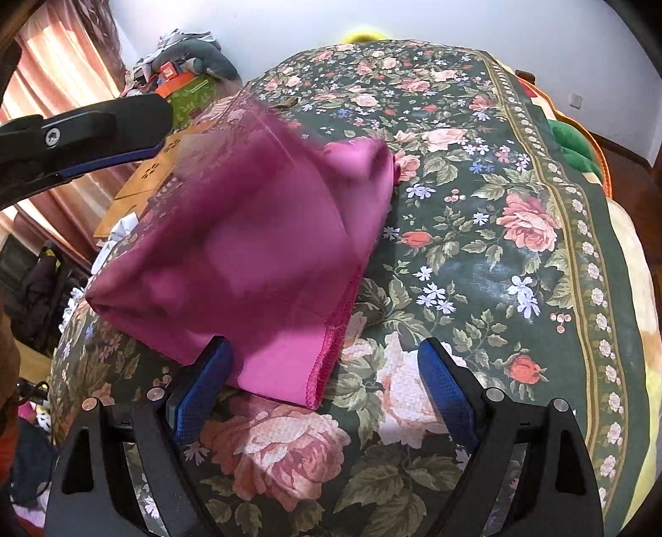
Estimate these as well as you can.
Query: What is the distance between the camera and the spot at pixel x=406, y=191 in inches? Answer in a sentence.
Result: The camera is separated from the spot at pixel x=406, y=191 by 9.2 inches.
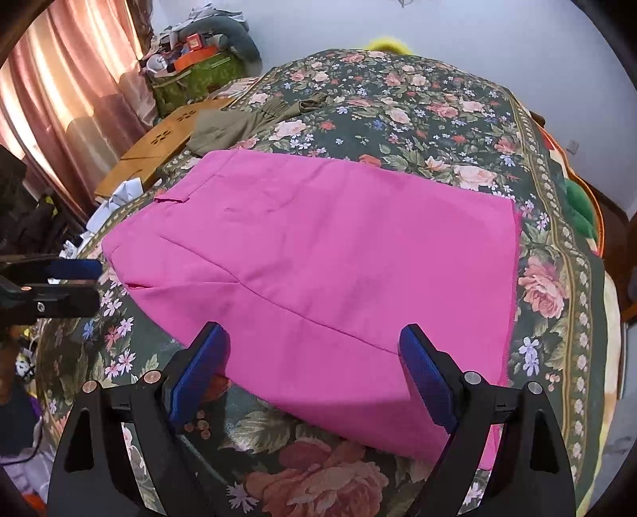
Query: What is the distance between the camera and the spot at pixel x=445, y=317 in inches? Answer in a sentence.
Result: The camera is separated from the spot at pixel x=445, y=317 by 4.9 inches.
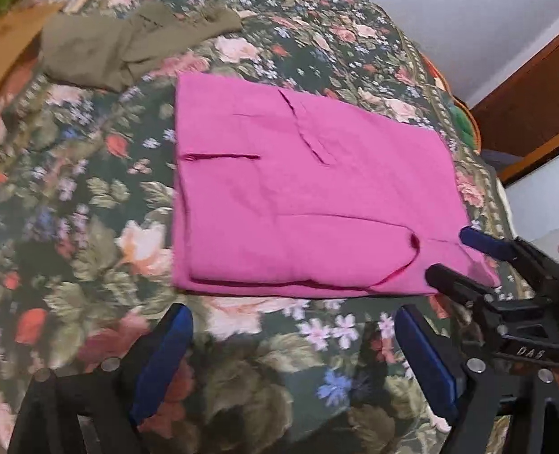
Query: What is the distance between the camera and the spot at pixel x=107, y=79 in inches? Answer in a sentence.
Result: The camera is separated from the spot at pixel x=107, y=79 by 10.9 inches.
